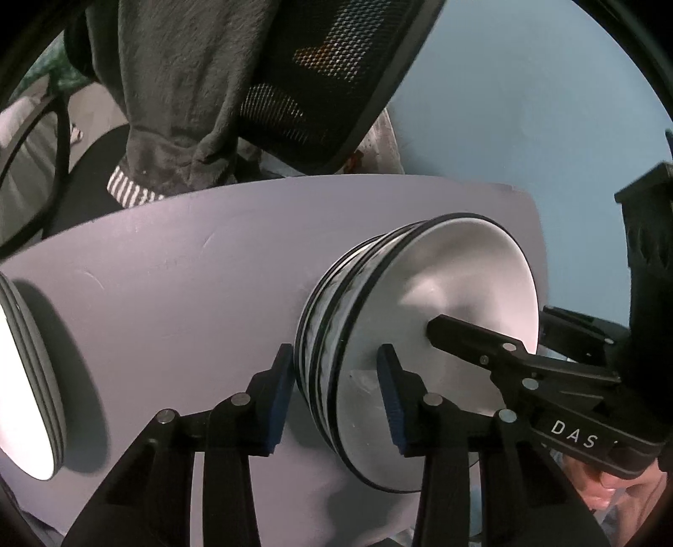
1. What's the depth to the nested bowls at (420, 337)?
approximately 13.6 cm
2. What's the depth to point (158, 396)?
approximately 12.4 cm
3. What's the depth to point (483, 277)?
approximately 11.1 cm
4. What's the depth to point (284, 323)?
approximately 15.0 cm
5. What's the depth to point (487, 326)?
approximately 12.1 cm
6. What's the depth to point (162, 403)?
approximately 12.5 cm
